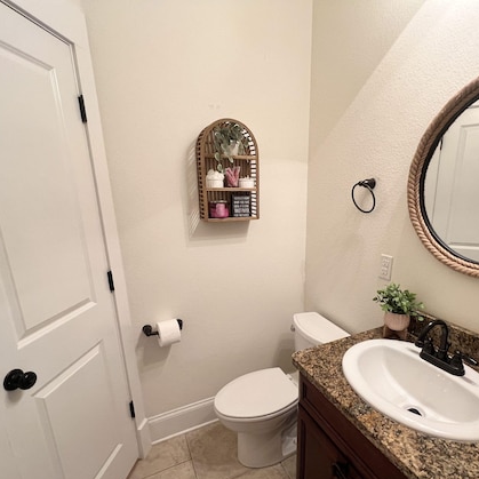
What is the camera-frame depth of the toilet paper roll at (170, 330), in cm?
149.6
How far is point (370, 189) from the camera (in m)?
1.31
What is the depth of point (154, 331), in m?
1.50
